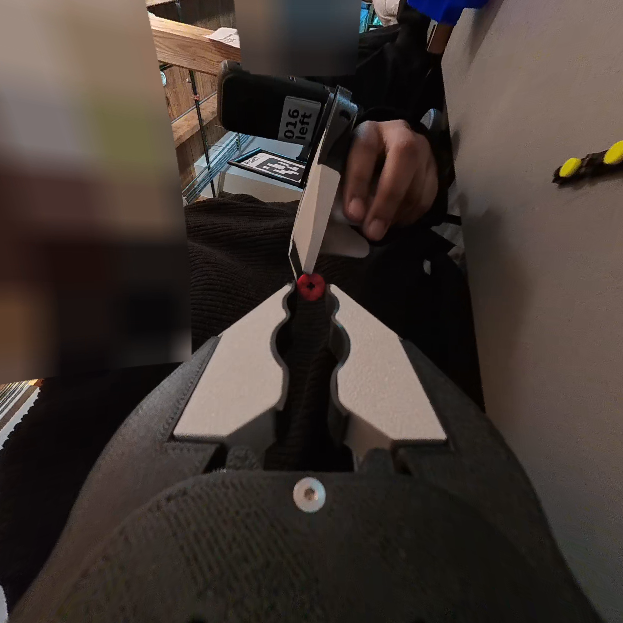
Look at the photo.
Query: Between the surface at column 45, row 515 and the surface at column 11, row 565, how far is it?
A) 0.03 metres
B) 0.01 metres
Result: A
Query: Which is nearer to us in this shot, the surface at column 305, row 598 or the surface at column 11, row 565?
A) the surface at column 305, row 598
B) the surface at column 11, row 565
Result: A
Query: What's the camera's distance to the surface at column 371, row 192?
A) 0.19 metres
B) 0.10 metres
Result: A
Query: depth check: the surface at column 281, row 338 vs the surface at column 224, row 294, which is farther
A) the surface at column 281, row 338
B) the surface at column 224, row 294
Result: B
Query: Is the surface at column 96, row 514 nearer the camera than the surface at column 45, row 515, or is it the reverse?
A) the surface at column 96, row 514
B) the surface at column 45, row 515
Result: A
